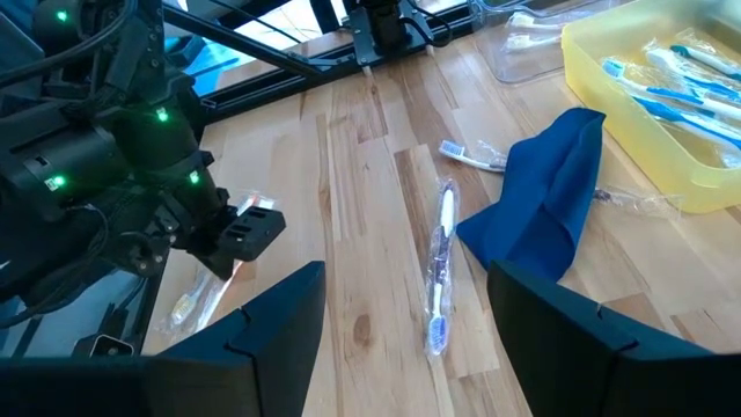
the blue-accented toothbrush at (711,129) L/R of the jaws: right
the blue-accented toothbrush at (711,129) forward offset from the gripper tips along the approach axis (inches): 9.6
